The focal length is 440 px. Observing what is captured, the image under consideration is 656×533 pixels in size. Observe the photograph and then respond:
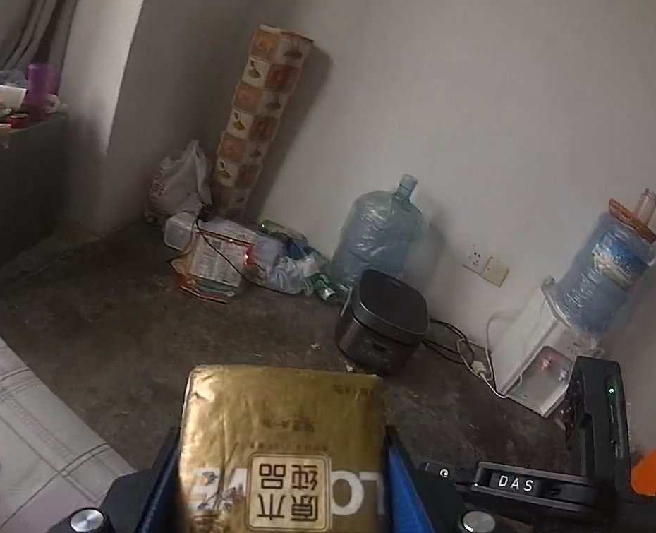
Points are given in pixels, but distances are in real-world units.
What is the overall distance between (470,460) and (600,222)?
92.6 centimetres

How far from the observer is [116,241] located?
1.317 metres

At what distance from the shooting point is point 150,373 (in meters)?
0.934

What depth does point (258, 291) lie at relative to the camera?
1.387 meters

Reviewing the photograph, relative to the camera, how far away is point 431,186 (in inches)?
60.42

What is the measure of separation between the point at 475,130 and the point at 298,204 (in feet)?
2.431

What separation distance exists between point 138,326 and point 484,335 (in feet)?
4.250

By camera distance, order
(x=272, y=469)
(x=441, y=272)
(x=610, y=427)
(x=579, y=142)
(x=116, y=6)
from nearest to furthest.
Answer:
(x=272, y=469), (x=610, y=427), (x=116, y=6), (x=579, y=142), (x=441, y=272)

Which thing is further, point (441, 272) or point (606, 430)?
point (441, 272)

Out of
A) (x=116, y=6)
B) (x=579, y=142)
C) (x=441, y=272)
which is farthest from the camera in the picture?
(x=441, y=272)

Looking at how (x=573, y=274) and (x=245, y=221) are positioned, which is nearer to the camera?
(x=573, y=274)

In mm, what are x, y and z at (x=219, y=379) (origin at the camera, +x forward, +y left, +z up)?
(103, 27, -28)

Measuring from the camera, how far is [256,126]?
1448 millimetres

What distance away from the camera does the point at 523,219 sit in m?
1.470

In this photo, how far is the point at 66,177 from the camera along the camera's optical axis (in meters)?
1.194

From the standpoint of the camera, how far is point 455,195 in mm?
1522

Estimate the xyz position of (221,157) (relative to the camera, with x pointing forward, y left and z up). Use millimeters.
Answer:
(1527, 381, 407)

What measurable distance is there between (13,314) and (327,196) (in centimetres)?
117.5

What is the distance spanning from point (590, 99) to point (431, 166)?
26.28 inches

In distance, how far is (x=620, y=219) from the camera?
4.031 feet

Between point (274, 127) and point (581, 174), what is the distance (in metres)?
1.120

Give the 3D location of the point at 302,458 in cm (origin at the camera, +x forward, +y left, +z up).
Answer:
(9.2, 0.5, -4.4)

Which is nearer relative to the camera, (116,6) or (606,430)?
(606,430)
